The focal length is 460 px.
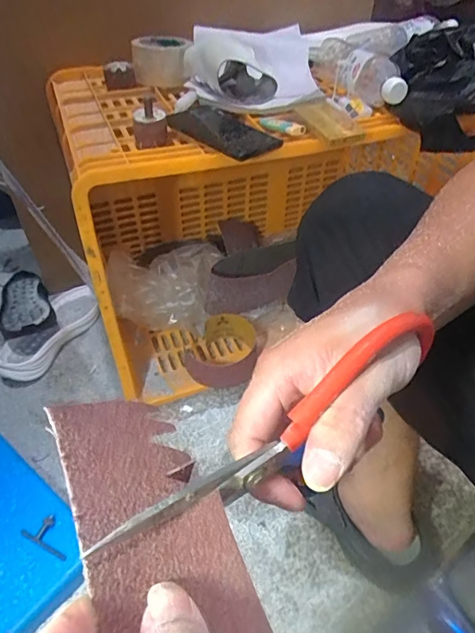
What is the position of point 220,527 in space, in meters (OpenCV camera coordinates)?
(-0.007, 0.083, 0.179)

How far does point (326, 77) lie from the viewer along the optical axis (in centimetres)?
76.7

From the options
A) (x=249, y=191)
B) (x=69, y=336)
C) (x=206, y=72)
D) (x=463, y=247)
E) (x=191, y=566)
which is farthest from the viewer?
(x=249, y=191)

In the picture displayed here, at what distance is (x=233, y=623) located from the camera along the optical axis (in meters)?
0.15

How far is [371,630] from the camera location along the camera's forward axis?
591 mm

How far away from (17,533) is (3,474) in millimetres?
119

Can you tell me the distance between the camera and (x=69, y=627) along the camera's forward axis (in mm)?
137

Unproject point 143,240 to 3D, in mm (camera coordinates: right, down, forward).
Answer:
(-220, -176, 1063)

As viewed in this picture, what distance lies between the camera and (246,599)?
161mm

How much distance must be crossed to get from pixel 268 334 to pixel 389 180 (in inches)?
21.74

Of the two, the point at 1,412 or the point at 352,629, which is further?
the point at 1,412

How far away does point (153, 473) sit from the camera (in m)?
0.19

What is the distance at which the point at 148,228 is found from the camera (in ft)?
3.44

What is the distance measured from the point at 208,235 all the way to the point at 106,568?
1003mm

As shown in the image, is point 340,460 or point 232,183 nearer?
point 340,460

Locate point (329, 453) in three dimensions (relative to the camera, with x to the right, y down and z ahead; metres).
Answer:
(0.039, 0.058, 0.195)

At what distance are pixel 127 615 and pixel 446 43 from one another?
2.342 ft

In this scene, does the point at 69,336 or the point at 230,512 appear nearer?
the point at 230,512

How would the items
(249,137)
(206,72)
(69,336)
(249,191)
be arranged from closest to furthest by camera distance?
(249,137), (206,72), (69,336), (249,191)

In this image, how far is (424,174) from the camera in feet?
2.96

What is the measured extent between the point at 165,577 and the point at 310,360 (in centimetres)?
11.3

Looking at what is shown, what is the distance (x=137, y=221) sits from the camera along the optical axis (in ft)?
3.37

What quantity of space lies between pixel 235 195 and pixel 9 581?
83.9 cm
